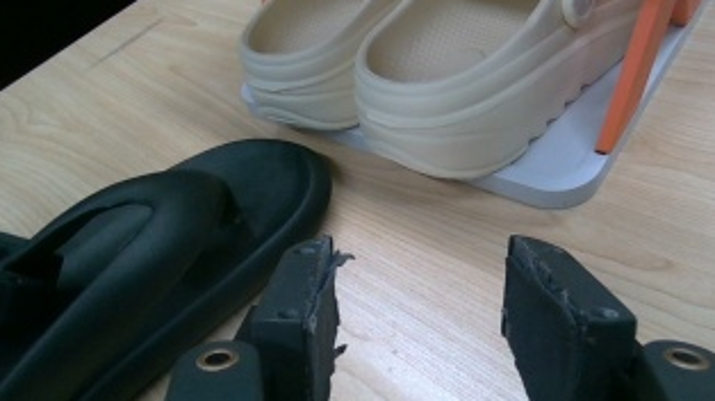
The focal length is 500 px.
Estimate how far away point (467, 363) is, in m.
0.196
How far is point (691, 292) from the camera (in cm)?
19.2
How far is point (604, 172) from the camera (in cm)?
22.9
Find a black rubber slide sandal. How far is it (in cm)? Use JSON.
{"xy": [169, 244], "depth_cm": 20.0}
